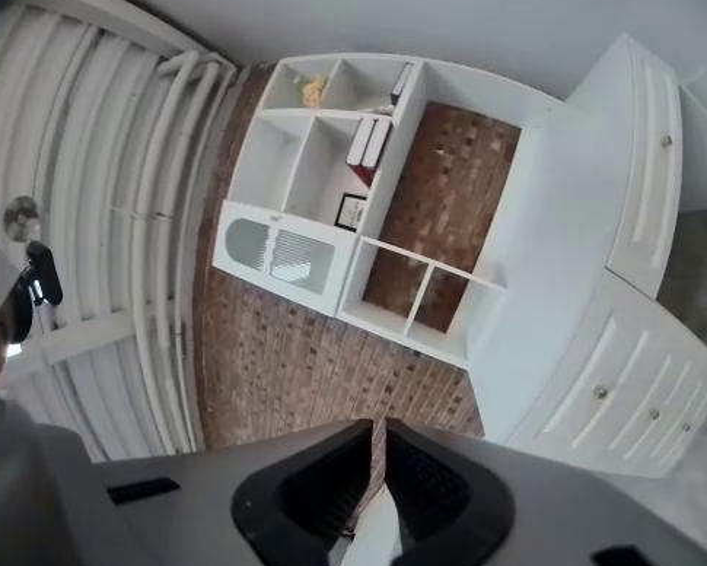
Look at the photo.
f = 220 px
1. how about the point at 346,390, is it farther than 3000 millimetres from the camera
nope
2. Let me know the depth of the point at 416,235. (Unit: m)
It's roughly 0.948 metres from the lens.
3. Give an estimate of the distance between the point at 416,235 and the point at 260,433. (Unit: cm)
Somewhere around 180.0 centimetres.
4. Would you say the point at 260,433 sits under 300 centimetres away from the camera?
yep
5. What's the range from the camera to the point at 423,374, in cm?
98.9 centimetres.
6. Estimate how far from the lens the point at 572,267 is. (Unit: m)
Depth: 0.294 metres.
